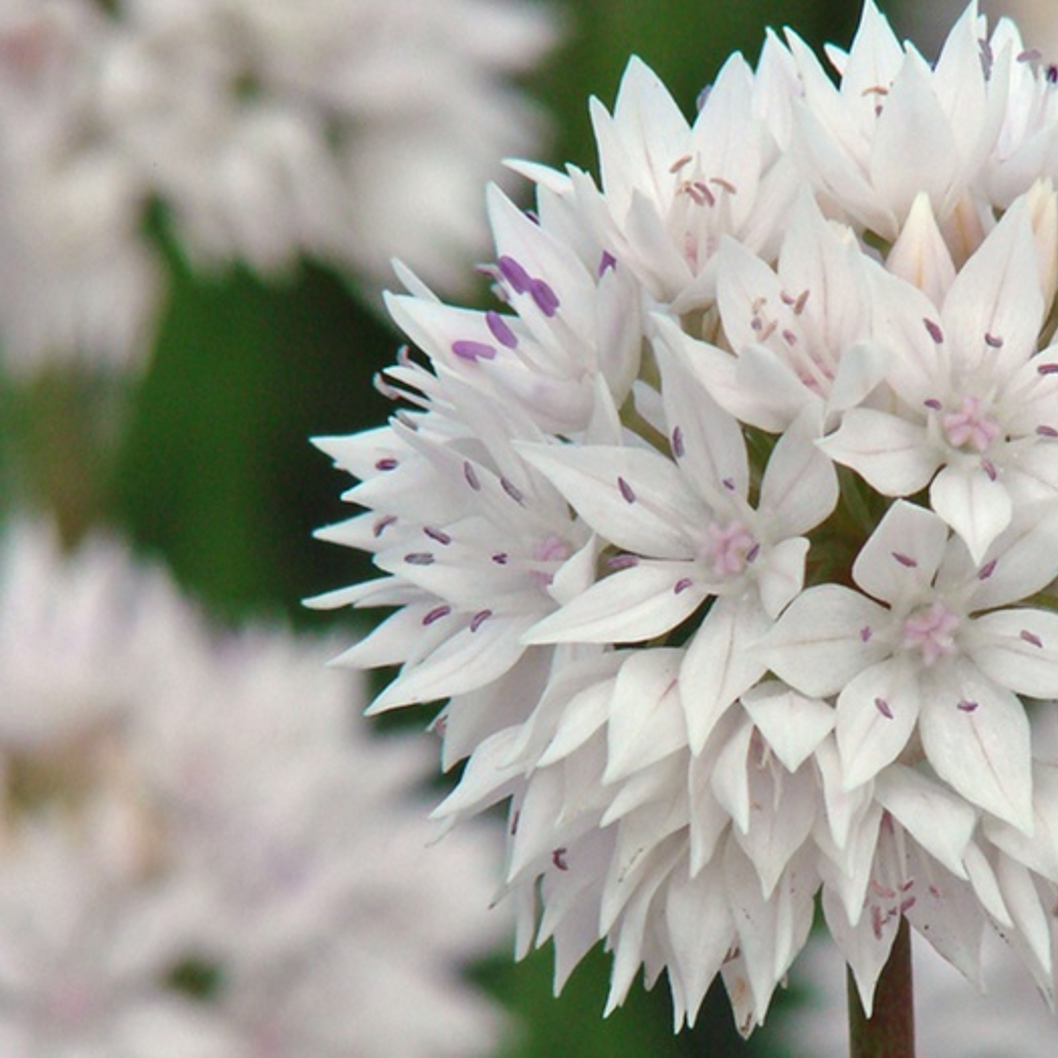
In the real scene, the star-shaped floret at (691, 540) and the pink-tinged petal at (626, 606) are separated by 4 mm, point to point.
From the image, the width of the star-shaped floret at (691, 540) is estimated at 15 mm.
